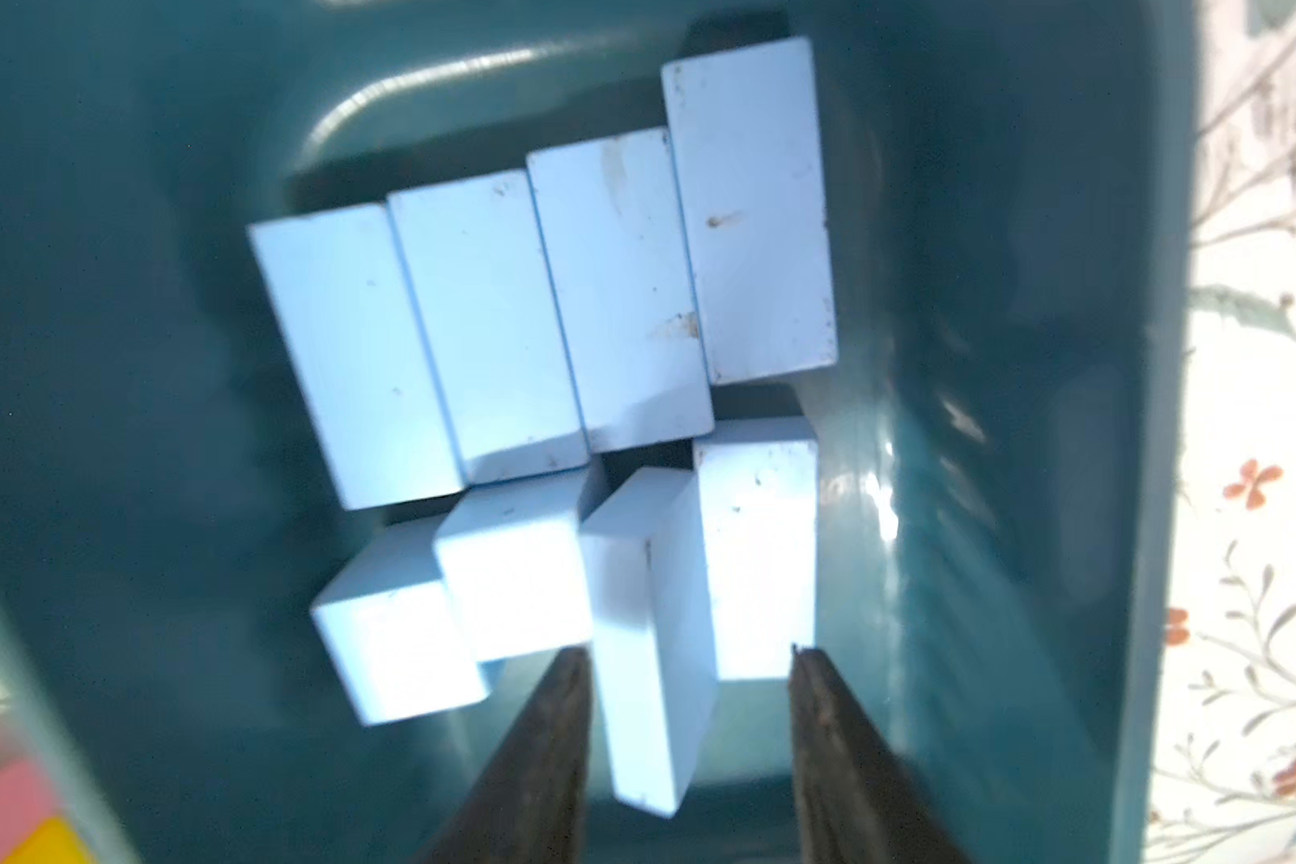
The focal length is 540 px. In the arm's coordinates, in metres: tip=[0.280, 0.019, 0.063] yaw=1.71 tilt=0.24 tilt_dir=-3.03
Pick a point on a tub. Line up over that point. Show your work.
Tub: at (1013, 151)
Where the gripper would land: (694, 612)
Gap right in the picture ~ 0.047 m
Gap up in the picture ~ 0.082 m
Picture right, in the arm's axes = (cos(yaw), sin(yaw)) = (cos(1.71), sin(1.71)) = (-0.139, 0.990)
Picture up, in the arm's axes = (-sin(yaw), cos(yaw)) = (-0.990, -0.139)
Move = gap right * picture right + gap up * picture up = 0.047 * (-0.139, 0.990) + 0.082 * (-0.990, -0.139) = (-0.088, 0.035) m
Goal = tip + move = (0.280, 0.019) + (-0.088, 0.035) = (0.192, 0.054) m
Distance to move = sqrt((-0.088)**2 + 0.035**2) = 0.095 m
Lined up already (within 0.02 m)? 0.095 >= 0.02, so no
